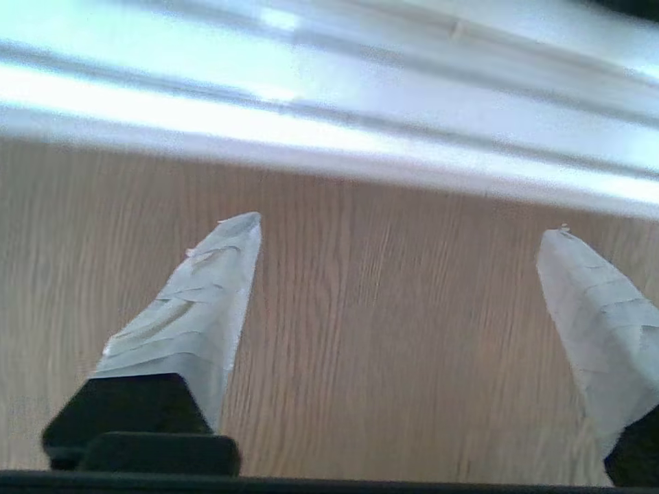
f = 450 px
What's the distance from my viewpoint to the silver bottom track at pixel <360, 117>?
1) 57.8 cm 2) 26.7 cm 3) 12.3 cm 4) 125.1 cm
2)
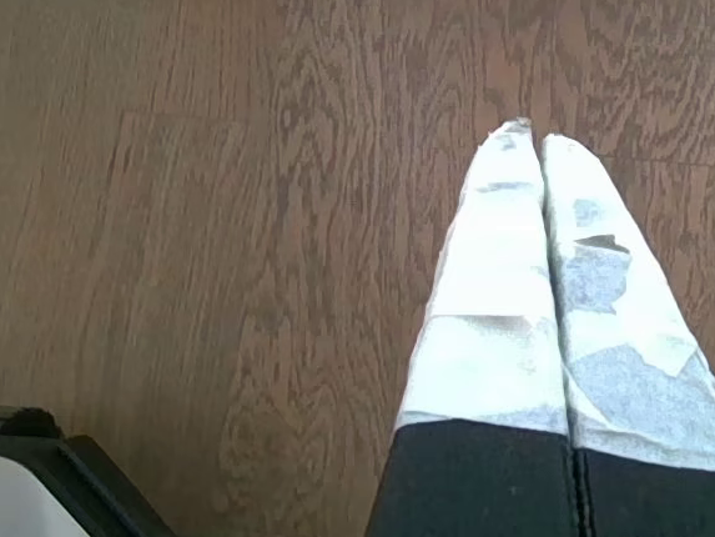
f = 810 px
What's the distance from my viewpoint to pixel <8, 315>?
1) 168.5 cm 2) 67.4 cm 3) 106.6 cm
2)
